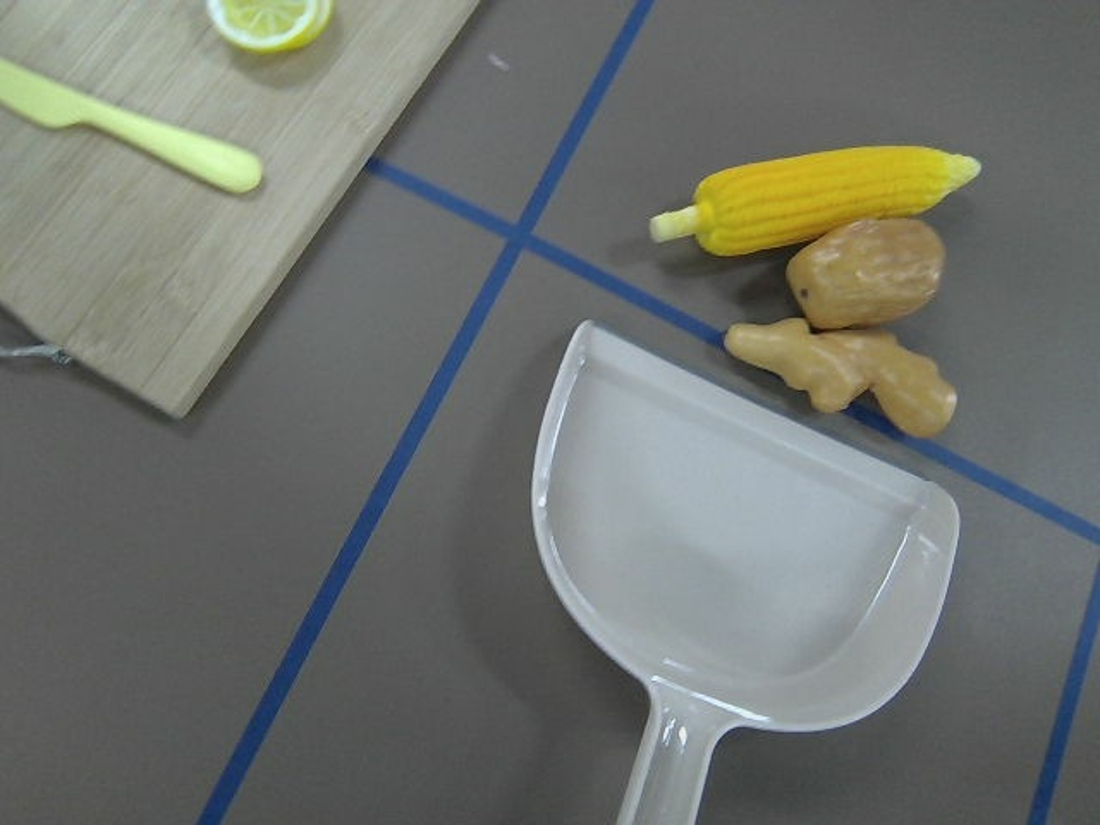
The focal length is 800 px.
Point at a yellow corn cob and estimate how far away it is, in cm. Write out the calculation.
Position in the image: (769, 205)
Endpoints: (806, 156), (822, 235)
Apparent size = sqrt((822 - 806)^2 + (235 - 156)^2) = 81 px
True size: about 4.5 cm
Distance = focal length * true size / apparent size = 800 * 4.5 / 81 = 44.4 cm
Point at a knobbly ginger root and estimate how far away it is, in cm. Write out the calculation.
Position in the image: (837, 365)
Endpoints: (726, 337), (955, 398)
Apparent size = sqrt((955 - 726)^2 + (398 - 337)^2) = 237 px
True size: about 13.2 cm
Distance = focal length * true size / apparent size = 800 * 13.2 / 237 = 44.6 cm
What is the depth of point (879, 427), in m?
0.467
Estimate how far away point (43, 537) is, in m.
0.391
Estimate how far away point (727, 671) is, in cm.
42.2
